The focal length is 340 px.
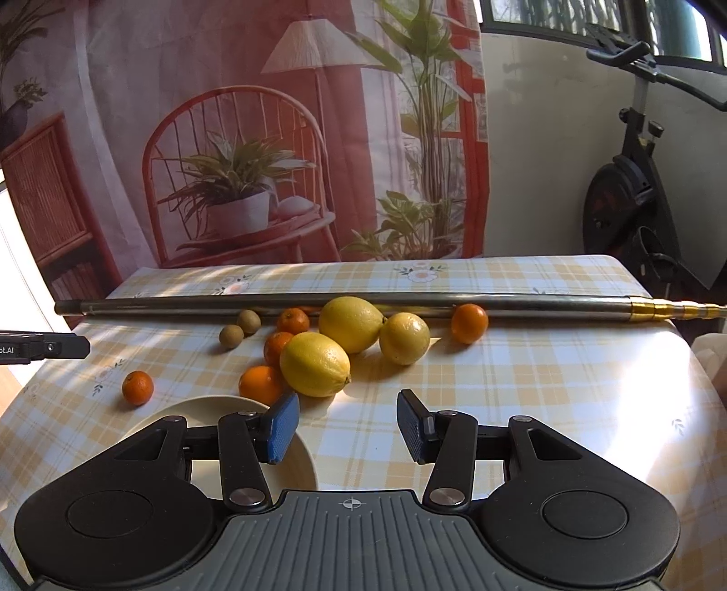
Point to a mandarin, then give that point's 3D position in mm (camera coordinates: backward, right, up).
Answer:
[260,384], at (-279, -75, -57)

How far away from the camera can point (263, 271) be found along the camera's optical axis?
0.517m

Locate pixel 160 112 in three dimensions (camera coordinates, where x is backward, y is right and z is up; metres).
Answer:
(-0.504, -0.372, 0.405)

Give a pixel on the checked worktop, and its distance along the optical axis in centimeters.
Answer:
(522,387), 26.4 centimeters

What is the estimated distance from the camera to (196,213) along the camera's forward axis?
2.138 feet

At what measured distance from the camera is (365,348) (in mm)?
321

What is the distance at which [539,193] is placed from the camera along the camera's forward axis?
3.778 feet

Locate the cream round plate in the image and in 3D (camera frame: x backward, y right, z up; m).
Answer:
(305, 459), at (-0.216, -0.029, -0.096)

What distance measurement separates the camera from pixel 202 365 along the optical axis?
0.347 meters

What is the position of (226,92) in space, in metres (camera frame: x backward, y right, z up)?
(-0.535, -0.244, 0.450)

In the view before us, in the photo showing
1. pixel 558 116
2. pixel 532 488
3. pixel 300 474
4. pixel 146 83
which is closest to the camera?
pixel 532 488

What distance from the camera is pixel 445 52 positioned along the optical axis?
63.5cm

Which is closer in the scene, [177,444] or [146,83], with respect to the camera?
[177,444]

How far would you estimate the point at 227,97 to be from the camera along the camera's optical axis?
0.543 meters

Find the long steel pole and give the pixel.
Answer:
(317, 303)

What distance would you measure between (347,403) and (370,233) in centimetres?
64.4

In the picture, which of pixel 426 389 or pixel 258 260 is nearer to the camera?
pixel 426 389

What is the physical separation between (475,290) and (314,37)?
0.612 meters

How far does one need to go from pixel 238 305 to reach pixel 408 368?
0.218 m

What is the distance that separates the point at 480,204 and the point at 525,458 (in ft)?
3.246

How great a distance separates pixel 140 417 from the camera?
0.292 m
